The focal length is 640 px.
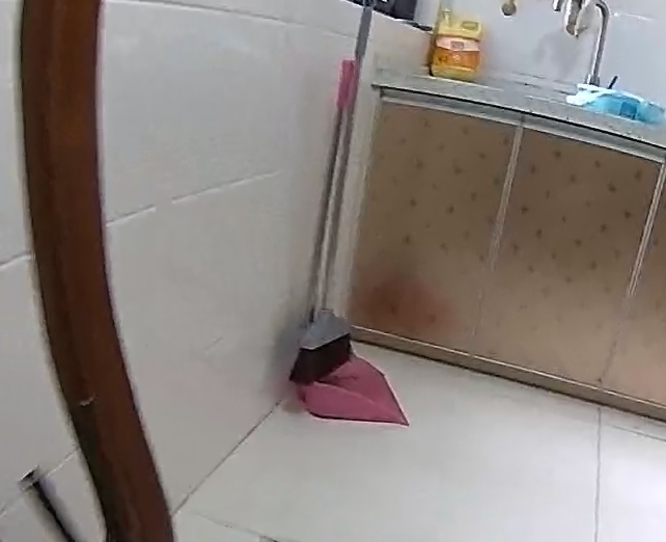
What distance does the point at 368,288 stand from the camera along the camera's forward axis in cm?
182.0

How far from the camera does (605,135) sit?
4.774 ft

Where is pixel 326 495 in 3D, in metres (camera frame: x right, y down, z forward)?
(-0.020, 0.435, 1.201)

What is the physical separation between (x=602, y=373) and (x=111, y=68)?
55.89 inches

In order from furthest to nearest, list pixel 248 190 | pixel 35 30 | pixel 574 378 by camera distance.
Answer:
pixel 574 378, pixel 248 190, pixel 35 30

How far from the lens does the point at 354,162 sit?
156.4 centimetres

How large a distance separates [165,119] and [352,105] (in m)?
0.554

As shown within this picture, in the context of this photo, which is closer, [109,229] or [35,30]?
[35,30]

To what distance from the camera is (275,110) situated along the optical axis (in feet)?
3.818

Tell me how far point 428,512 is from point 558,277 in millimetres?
737

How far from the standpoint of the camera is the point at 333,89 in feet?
4.395

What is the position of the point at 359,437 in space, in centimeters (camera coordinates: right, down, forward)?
(5.7, 37.3, 140.7)

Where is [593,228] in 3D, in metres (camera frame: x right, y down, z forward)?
(0.643, -0.124, 1.517)

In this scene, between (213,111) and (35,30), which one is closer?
(35,30)

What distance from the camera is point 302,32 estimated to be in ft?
3.838

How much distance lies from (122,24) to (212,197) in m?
0.368

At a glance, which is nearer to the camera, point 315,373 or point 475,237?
point 315,373

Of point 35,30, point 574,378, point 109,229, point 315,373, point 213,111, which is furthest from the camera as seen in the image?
point 574,378

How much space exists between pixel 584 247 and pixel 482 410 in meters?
0.494

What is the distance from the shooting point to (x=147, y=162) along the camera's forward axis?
0.874 metres

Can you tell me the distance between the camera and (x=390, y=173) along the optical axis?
170.4 cm

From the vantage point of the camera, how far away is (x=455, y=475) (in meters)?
1.293

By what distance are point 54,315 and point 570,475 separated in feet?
4.229
